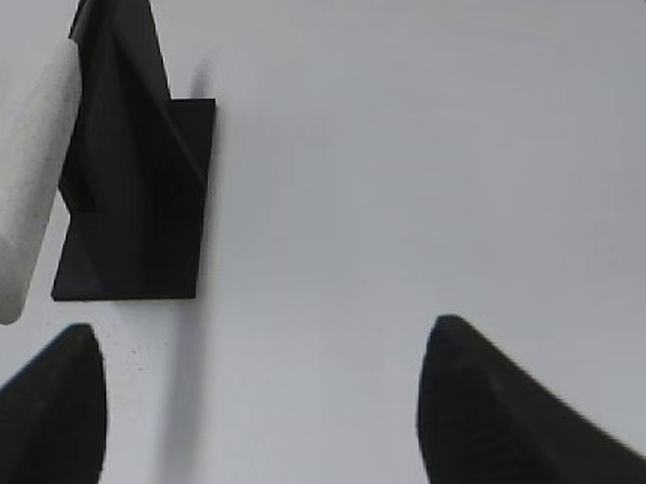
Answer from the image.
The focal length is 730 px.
With respect to the fingertips, the black stand @ (142, 182) shows up on the left side of the frame.
To reach the knife @ (23, 166), the black stand @ (142, 182) would have to move horizontally in the image, toward the left.
toward the knife @ (23, 166), the camera-relative depth direction for the black stand @ (142, 182): closer
